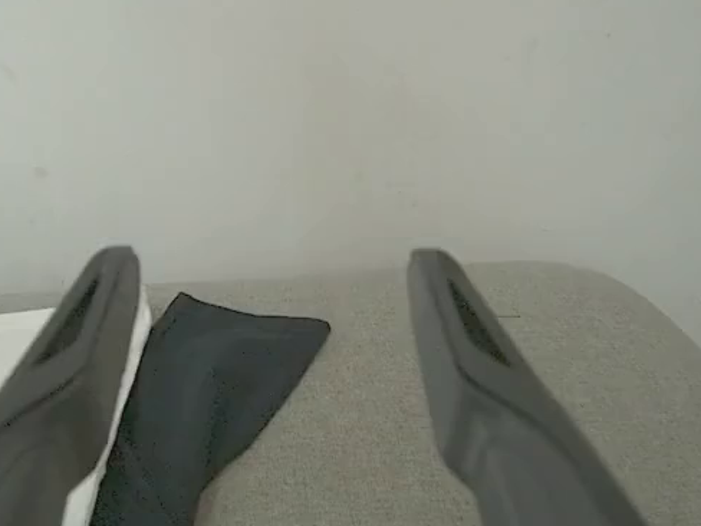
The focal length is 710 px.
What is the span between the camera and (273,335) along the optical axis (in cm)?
42.4

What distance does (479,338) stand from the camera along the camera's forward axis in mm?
98

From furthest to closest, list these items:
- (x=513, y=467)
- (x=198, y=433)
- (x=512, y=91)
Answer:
(x=512, y=91), (x=198, y=433), (x=513, y=467)

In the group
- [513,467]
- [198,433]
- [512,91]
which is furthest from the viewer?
[512,91]

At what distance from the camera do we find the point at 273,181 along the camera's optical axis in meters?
0.584

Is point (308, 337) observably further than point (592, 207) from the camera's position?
No

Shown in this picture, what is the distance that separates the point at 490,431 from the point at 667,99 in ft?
1.879

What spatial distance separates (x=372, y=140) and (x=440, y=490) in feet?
1.015

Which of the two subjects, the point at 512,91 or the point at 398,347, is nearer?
the point at 398,347

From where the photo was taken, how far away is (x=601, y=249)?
662mm

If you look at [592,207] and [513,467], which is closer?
[513,467]

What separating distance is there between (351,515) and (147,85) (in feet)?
1.156

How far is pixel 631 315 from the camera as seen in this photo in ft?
1.624

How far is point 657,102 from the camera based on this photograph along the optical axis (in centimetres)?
58.4

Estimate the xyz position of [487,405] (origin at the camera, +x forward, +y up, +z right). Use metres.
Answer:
(0.085, -0.016, 0.015)

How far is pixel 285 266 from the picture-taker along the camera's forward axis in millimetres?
633

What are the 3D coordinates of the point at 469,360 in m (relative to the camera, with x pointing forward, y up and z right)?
(0.091, -0.012, 0.014)

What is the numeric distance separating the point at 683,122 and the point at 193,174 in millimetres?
402

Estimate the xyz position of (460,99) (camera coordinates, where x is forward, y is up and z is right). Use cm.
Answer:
(56.2, 12.9, 8.5)

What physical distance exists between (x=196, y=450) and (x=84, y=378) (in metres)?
0.257

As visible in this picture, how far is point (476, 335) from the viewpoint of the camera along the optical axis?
0.099m

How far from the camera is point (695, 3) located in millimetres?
540

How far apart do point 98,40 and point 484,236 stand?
1.190 feet
